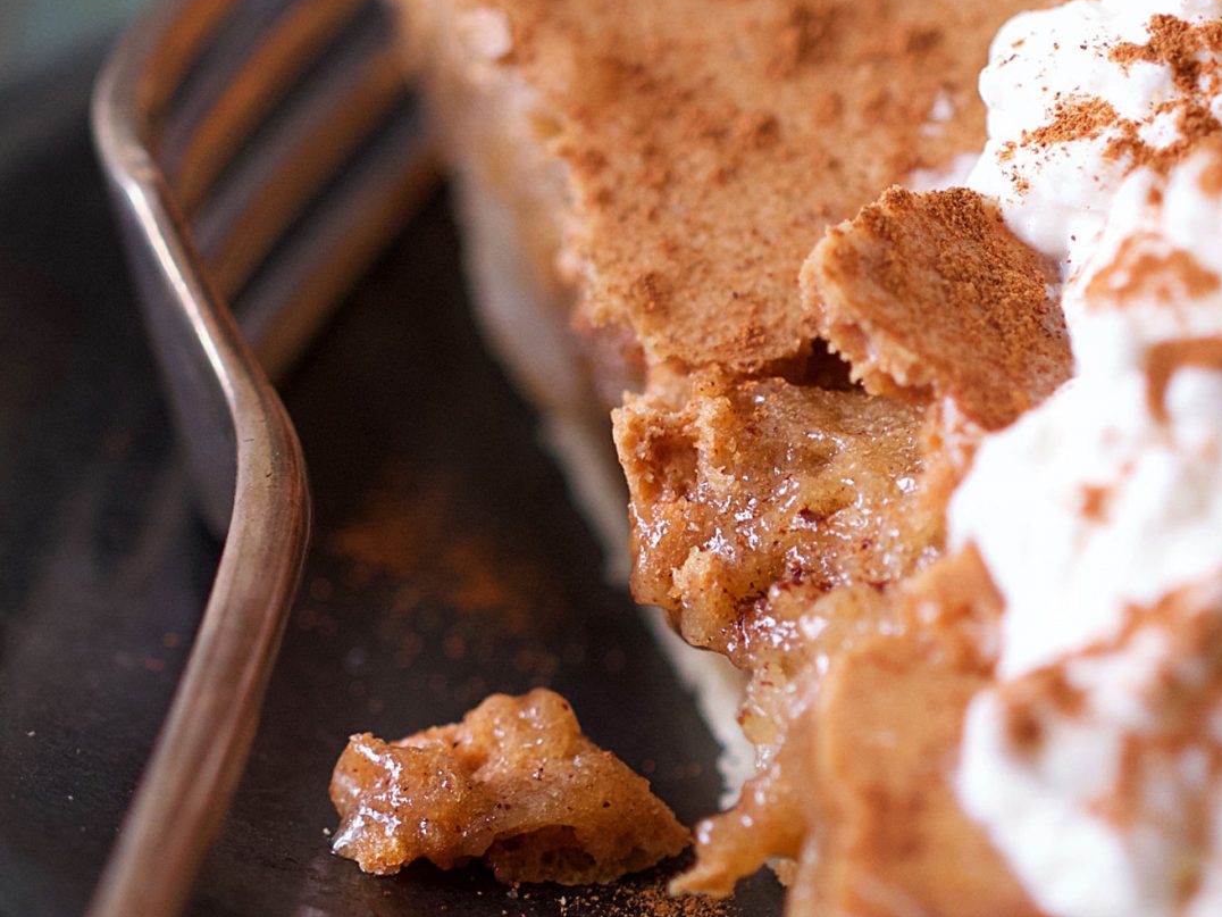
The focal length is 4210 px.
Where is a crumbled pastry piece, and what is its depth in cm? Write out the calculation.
Pixel: (501, 798)
Edge pixels: (329, 786), (681, 824)
Apparent size = √((681 − 329)² + (824 − 786)²) = 354 px
Real size ≈ 2.3 cm
Depth = focal length × real size / apparent size = 4210 × 2.3 / 354 = 27.4 cm
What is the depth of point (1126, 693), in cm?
23.8
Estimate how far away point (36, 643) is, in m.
0.289
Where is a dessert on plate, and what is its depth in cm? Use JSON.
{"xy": [1068, 311], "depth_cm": 26.0}
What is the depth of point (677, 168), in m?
0.303
